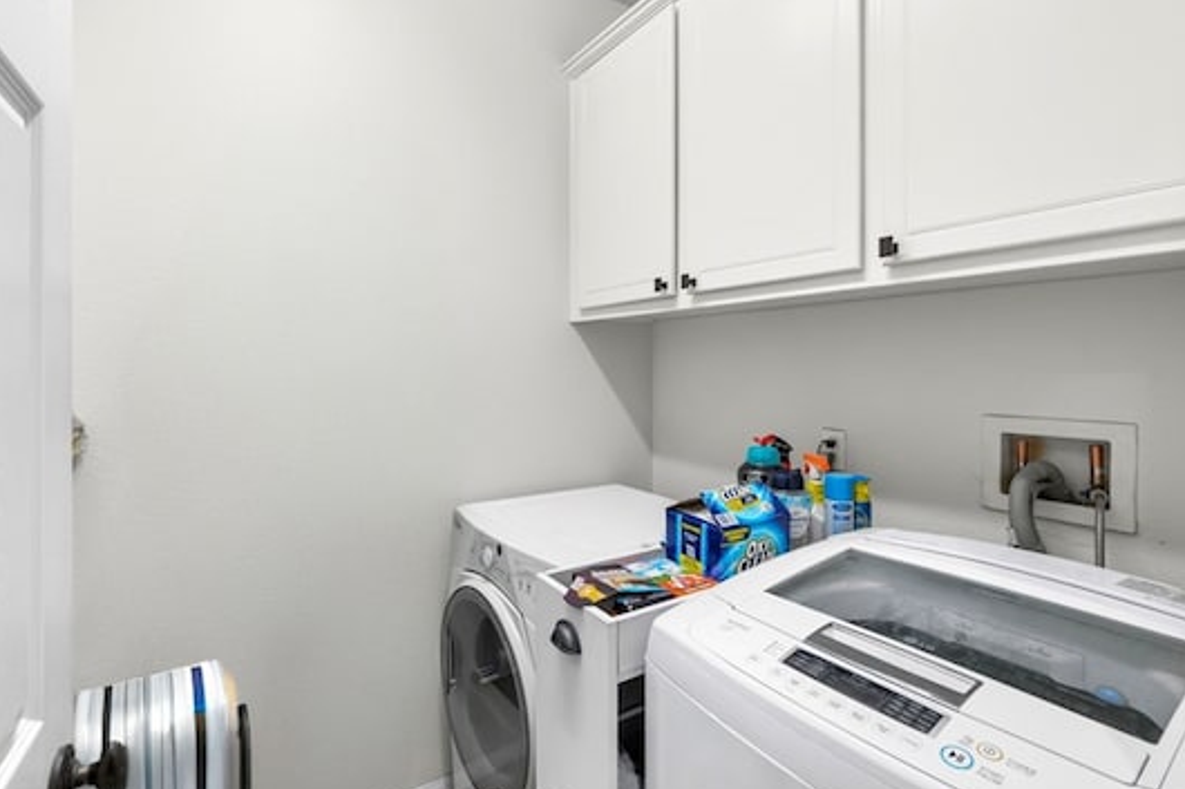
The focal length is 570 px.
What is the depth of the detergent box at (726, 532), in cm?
119.0
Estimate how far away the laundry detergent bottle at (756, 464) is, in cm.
148.2
